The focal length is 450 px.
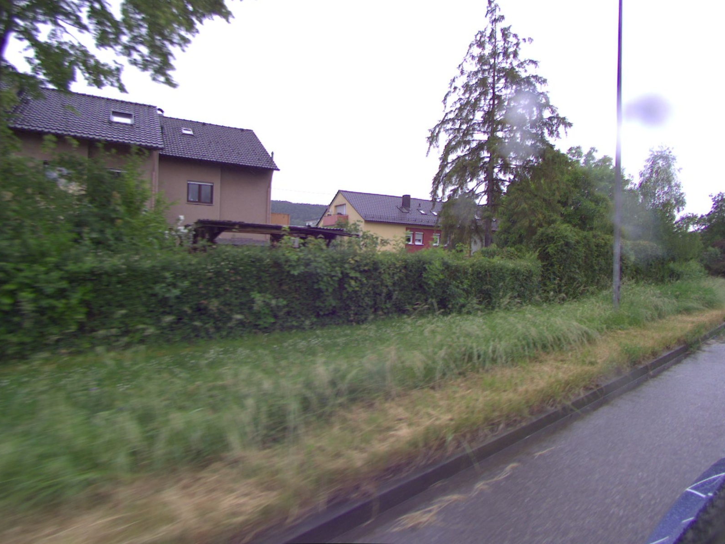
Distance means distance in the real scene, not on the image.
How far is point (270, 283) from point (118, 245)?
259 centimetres

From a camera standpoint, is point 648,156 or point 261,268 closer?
point 261,268

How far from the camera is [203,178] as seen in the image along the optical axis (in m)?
22.7

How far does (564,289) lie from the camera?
17.3 m

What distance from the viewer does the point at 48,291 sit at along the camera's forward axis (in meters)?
5.59

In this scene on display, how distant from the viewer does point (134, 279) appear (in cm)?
654

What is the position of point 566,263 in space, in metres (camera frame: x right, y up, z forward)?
(7.61, 0.30, 17.27)

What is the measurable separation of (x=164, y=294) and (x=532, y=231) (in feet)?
57.1

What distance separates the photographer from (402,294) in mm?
10588

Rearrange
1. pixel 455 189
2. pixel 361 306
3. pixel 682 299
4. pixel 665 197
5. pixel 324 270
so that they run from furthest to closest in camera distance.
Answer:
pixel 665 197 > pixel 455 189 > pixel 682 299 > pixel 361 306 > pixel 324 270

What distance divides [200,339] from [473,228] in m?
18.5

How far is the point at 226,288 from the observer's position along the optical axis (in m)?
7.44

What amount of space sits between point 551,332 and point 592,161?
4385 cm

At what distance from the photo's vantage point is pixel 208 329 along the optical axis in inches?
293

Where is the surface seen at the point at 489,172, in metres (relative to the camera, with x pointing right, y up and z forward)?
(6.33, 4.80, 22.94)

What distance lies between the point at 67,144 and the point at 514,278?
12002 mm

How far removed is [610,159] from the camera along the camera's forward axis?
42991 millimetres

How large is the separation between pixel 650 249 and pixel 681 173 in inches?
371

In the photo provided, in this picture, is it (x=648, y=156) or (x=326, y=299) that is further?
(x=648, y=156)

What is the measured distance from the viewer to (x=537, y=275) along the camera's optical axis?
15053 mm

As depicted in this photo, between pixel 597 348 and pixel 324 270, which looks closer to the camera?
pixel 597 348

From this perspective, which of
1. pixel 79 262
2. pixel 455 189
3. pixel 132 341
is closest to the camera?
pixel 79 262

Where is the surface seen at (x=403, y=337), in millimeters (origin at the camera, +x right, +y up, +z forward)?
(791, -1225, 8829)
